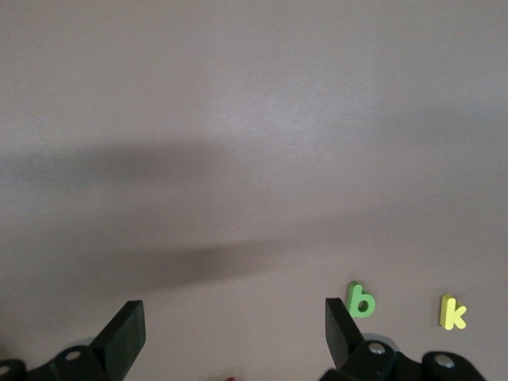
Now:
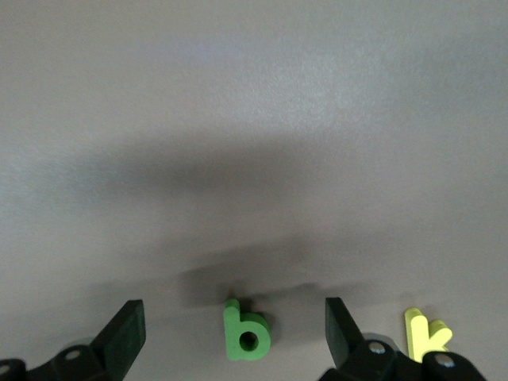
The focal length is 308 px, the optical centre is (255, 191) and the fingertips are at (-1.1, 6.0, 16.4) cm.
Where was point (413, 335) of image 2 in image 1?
[447, 309]
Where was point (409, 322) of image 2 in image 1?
[445, 301]
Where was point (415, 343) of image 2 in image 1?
[447, 315]
